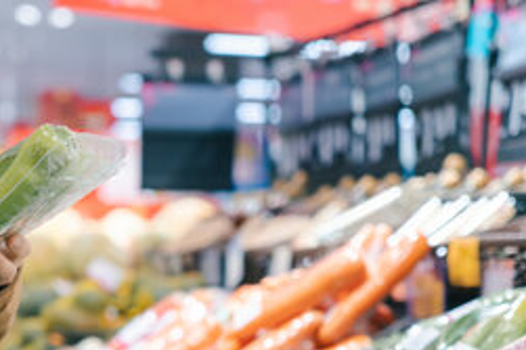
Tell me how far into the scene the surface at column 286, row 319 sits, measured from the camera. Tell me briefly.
Close to 2.39 metres.
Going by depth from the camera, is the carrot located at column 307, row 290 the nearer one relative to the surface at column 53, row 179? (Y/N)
N
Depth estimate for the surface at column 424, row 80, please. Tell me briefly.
2.83 metres, roughly.
